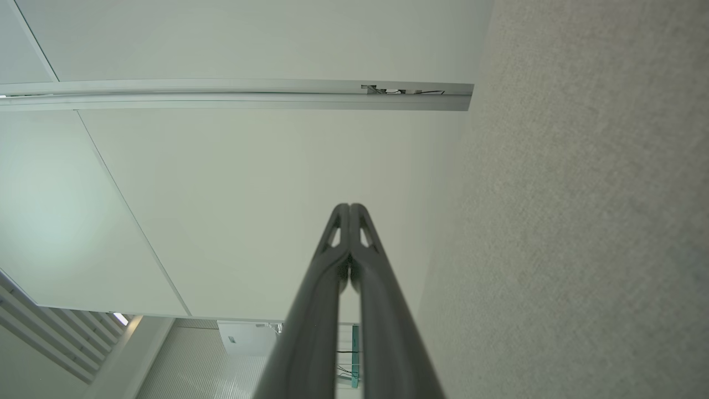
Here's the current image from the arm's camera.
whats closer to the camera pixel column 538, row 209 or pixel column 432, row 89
Pixel column 538, row 209.
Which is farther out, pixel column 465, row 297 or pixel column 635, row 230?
It would be pixel column 465, row 297.
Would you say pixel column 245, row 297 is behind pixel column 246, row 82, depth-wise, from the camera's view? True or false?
True.
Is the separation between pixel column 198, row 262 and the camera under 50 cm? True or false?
False.
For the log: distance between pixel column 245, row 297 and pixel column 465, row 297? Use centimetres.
Around 102.7 cm.
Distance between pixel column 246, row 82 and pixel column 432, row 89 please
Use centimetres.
Approximately 42.9 cm.
